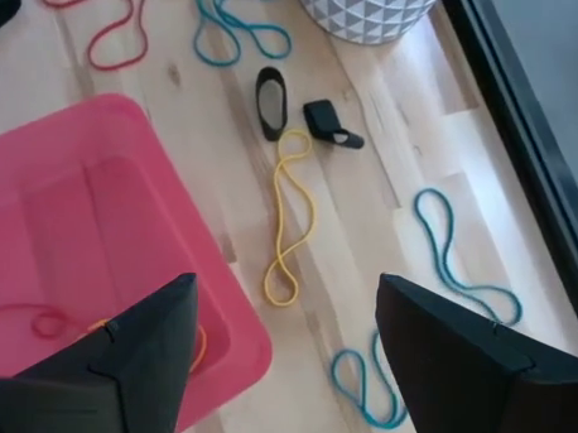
[request] I need to point straight at the white plant pot seen at 364,20. How much left/right, how much up/down?
[reply] Approximately 7.7 centimetres to the right and 9.6 centimetres up.
[request] Would the hand remain short of the pink bin seen at 49,219 following a 40 centimetres forward move along its axis?
[reply] no
[request] how far do I still have to push forward to be even with the white plant pot seen at 364,20
[reply] About 27.6 centimetres, forward only.
[request] quick check: the pink bin seen at 49,219 left or right of the tool tip
[reply] Left for the pink bin seen at 49,219.
